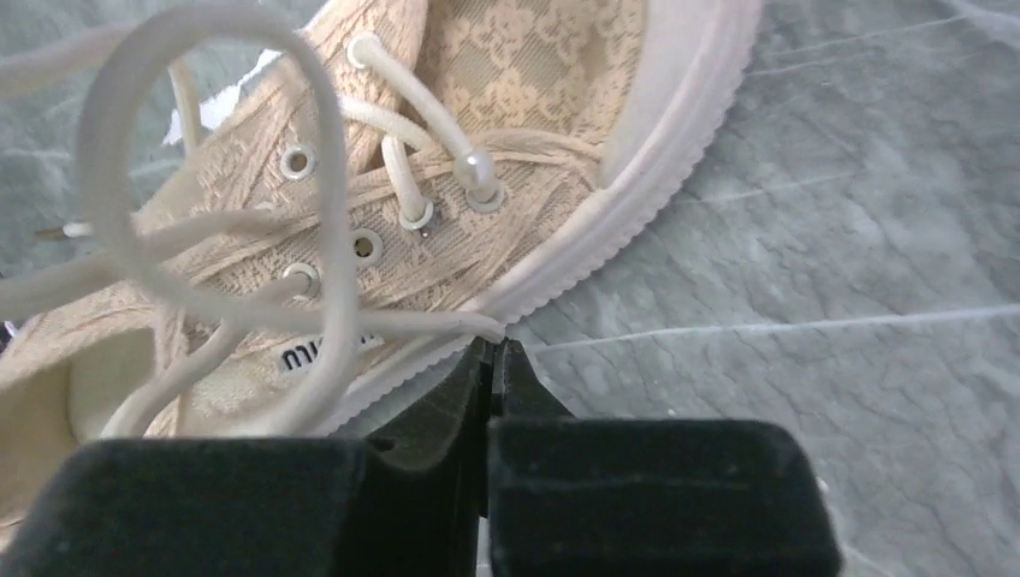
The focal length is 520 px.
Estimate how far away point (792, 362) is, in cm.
15.5
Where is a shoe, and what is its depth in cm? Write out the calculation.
Position in the image: (571, 105)
Edge pixels: (268, 73), (438, 359)
Apparent span = √((438 − 268)² + (359 − 73)²) = 333 px
True span ≈ 8.5 cm
Distance from the camera = focal length × true span ÷ apparent span = 520 × 8.5 ÷ 333 = 13.3 cm
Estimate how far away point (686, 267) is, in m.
0.16
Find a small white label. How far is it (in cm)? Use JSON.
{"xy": [295, 360], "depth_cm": 12.0}
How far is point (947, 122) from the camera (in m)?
0.14
